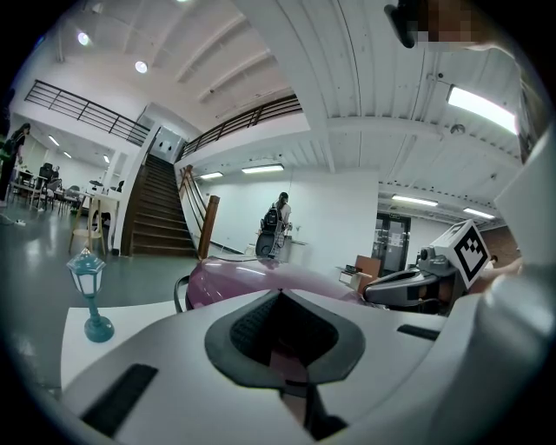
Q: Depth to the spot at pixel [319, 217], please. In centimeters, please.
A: 269.9cm
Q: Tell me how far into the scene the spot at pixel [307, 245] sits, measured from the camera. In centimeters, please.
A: 272.5cm
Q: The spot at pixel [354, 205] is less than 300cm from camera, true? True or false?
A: true
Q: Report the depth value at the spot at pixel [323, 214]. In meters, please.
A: 2.669m
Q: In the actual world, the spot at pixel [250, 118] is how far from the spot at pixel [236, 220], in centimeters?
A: 275.3cm
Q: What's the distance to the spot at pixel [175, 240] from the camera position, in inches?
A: 86.3in
